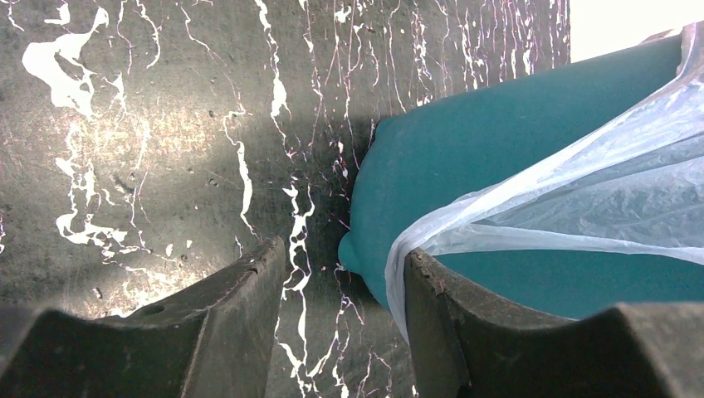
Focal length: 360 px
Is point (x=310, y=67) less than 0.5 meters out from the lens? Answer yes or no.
Yes.
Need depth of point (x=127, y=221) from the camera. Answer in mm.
Point (x=127, y=221) sits about 197 millimeters away.
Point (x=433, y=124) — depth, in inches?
10 inches or so.
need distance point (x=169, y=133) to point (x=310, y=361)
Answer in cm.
About 20 centimeters, straight-line.
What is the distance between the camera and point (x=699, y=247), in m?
Depth: 0.12 meters.
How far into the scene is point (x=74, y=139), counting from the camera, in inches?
Somewhere near 7 inches.
